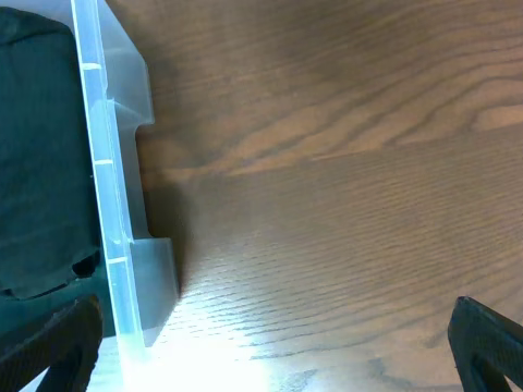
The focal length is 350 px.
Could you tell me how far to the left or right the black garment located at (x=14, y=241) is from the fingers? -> Left: 0.175 m.
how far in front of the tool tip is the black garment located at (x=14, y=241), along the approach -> 0.127 m.
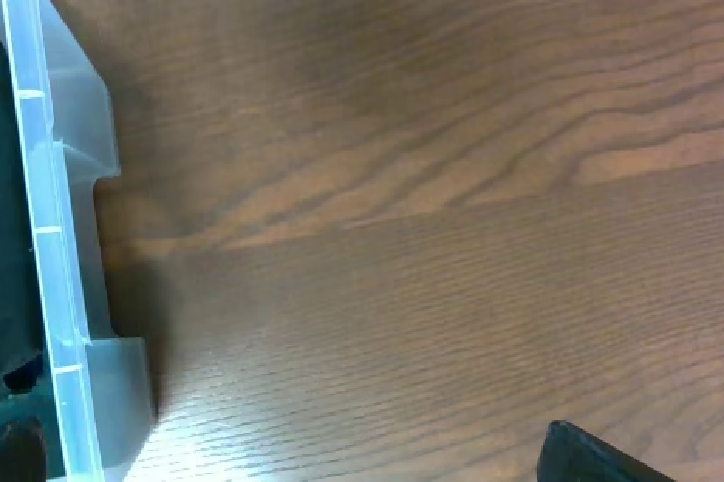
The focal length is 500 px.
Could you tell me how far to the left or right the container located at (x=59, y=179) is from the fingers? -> Left: 0.089 m.
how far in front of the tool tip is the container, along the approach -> 0.116 m.
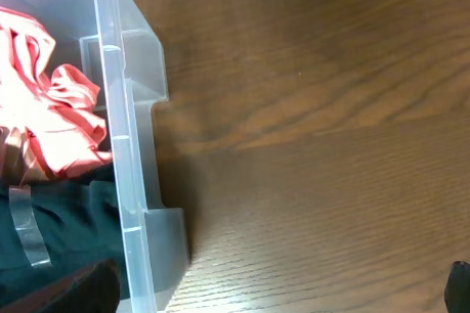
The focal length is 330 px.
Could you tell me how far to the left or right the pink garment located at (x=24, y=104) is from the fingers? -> Left: 0.199 m.
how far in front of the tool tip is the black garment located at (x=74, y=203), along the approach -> 0.130 m.
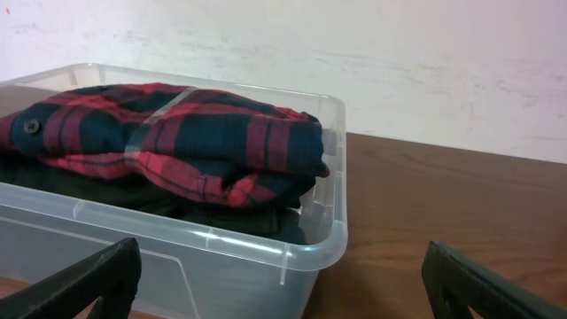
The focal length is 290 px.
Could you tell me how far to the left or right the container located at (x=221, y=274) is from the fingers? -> Left: 0.040 m.
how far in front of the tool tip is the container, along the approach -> 0.071 m.
